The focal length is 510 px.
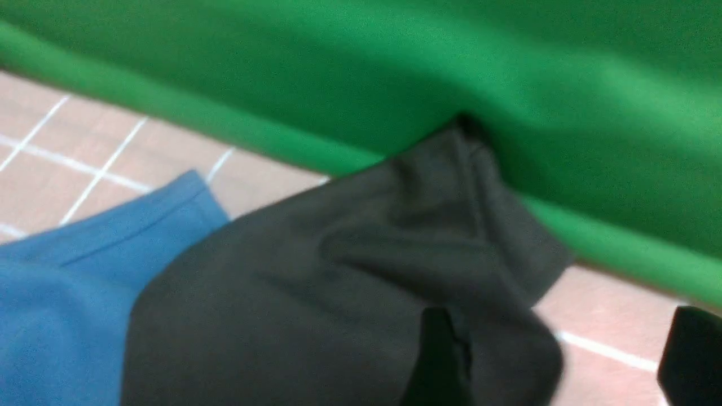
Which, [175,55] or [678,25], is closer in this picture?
[678,25]

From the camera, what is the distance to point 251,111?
22.4 cm

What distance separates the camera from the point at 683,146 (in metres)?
0.150

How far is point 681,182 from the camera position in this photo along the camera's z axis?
159mm

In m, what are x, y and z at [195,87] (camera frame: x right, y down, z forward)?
(-0.078, -0.056, 0.229)

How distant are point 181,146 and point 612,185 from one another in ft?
0.588

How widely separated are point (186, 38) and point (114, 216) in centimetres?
7.5

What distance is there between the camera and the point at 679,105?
0.141 meters

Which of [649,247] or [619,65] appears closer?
[619,65]

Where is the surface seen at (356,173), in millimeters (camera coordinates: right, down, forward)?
(-6, -16, 206)

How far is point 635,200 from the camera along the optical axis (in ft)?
0.563

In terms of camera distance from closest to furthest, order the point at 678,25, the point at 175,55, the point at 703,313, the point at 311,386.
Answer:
the point at 703,313, the point at 678,25, the point at 311,386, the point at 175,55

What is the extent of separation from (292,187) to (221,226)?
0.034 metres

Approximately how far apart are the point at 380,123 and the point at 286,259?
2.46 inches

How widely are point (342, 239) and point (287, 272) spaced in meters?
0.024

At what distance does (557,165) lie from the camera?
0.175 metres

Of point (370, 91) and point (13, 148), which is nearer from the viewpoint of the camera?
point (370, 91)

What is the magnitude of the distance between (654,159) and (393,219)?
0.293 feet

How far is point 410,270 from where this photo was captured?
0.185 meters

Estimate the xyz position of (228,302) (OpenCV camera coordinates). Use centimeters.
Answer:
(-5.0, 3.2, 18.1)

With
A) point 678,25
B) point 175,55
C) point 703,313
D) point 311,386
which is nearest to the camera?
point 703,313

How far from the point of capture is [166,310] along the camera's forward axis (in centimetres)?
17.6

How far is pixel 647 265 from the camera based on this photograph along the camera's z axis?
0.593 feet
